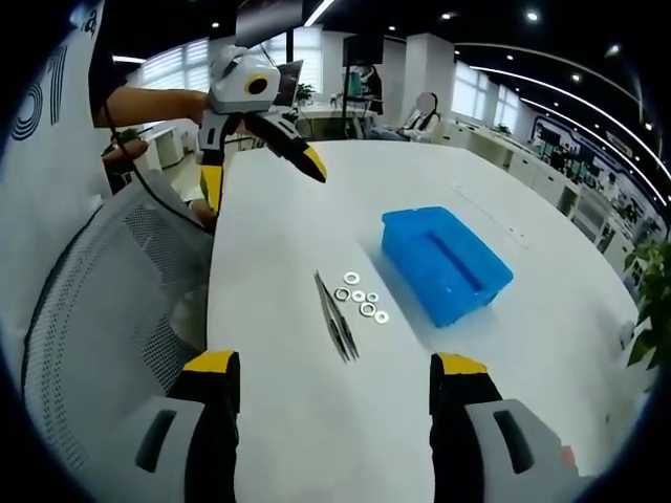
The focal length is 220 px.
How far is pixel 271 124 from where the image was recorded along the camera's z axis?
231 millimetres

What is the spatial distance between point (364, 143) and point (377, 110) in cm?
194.0

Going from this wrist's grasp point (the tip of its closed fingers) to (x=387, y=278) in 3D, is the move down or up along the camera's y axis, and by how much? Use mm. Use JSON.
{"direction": "up", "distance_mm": 34}

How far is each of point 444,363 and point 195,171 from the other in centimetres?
355.1

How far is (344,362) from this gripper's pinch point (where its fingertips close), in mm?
82

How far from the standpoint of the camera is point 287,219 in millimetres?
370

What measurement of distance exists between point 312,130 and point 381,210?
232.9cm

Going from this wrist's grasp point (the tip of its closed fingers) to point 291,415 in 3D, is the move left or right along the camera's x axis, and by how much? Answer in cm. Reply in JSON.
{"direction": "left", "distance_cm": 4.3}

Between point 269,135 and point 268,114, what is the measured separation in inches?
1.17

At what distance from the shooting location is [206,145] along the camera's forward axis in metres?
0.182

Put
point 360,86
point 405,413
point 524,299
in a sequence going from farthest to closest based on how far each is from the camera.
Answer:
1. point 360,86
2. point 524,299
3. point 405,413

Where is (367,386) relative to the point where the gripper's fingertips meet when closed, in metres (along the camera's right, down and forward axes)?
(0.024, 0.057, 0.053)

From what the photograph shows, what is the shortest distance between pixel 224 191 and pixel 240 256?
0.254m

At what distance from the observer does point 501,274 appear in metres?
0.232

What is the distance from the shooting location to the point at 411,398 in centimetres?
16.7

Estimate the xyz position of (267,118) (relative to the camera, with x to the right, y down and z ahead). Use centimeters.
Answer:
(-8.6, -17.1, 22.7)

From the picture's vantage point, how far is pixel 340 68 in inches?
123.99

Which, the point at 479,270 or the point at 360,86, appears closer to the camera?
the point at 479,270

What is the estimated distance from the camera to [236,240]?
32.3 centimetres

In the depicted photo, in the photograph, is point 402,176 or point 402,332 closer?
point 402,332

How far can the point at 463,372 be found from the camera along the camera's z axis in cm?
6.7

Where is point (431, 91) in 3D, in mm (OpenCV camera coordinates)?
(1799, -3163, 3084)

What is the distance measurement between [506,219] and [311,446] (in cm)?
59.4

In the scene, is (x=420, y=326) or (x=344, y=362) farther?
(x=420, y=326)

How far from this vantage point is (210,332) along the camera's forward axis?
20.5cm

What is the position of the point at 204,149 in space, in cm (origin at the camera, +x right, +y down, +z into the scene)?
(-13.8, -11.2, 18.2)

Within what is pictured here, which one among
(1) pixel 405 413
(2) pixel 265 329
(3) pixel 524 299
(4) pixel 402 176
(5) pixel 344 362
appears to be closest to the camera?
(1) pixel 405 413
